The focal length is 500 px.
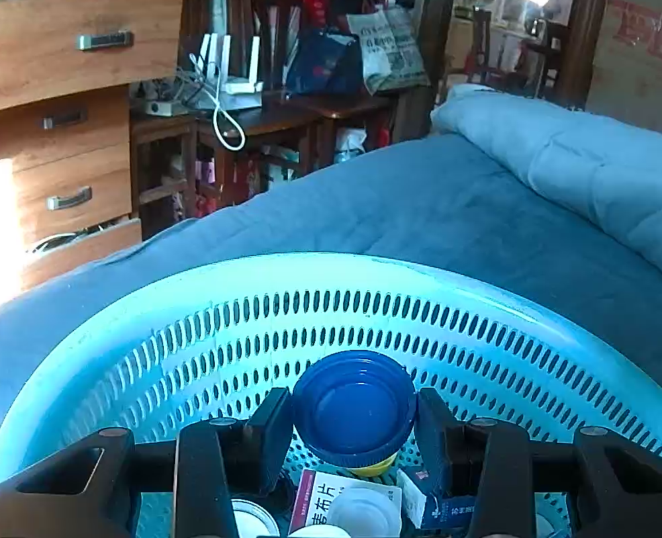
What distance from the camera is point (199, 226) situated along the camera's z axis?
608mm

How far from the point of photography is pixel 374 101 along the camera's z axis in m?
1.830

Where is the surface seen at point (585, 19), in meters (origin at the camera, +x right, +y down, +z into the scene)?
(0.938, -0.943, 1.531)

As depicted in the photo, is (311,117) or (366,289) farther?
(311,117)

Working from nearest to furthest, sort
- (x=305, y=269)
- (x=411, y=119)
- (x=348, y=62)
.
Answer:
(x=305, y=269) → (x=348, y=62) → (x=411, y=119)

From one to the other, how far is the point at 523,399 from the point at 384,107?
1.753 meters

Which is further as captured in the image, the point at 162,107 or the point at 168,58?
the point at 162,107

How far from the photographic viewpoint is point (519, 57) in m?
2.443

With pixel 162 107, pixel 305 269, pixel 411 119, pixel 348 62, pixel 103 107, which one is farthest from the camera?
pixel 411 119

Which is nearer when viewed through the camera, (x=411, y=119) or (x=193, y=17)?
(x=193, y=17)

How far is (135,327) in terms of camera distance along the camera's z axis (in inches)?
9.72

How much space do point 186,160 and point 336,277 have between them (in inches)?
45.63

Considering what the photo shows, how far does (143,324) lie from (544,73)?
2591mm

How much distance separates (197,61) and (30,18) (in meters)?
0.831

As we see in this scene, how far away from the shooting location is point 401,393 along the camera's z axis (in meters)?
0.143

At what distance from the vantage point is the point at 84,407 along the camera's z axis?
20.5 cm

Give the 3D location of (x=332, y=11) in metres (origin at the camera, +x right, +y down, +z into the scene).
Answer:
(-0.003, -1.053, 1.865)

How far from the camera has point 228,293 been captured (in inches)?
11.67

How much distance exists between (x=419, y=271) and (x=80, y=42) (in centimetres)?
75.5

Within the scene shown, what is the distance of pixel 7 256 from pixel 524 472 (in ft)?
3.805

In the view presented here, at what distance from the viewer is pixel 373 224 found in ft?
2.225

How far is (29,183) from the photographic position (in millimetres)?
937

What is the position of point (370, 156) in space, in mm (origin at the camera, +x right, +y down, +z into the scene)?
(73, -213, 928)
